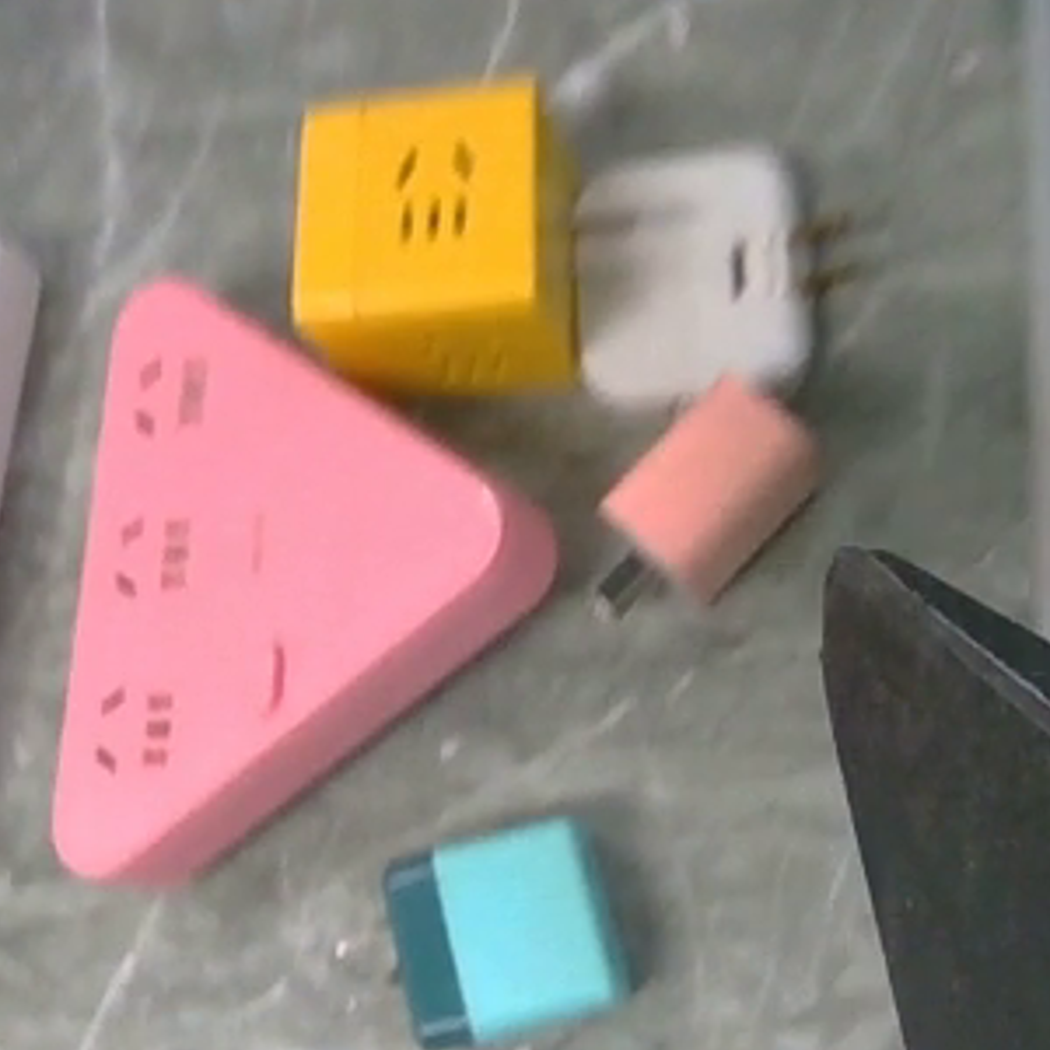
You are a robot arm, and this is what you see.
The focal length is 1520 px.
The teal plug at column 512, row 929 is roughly 1.9 inches across.
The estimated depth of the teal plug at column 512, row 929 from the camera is 12.7 inches.
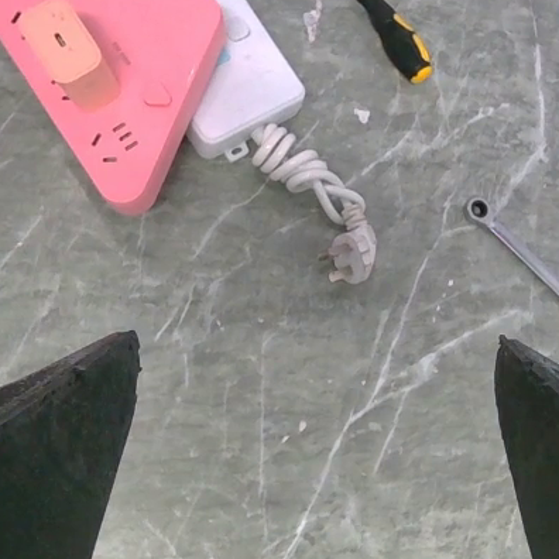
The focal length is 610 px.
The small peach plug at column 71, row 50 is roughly 1.1 inches across.
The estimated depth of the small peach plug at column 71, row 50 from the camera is 11.7 inches.
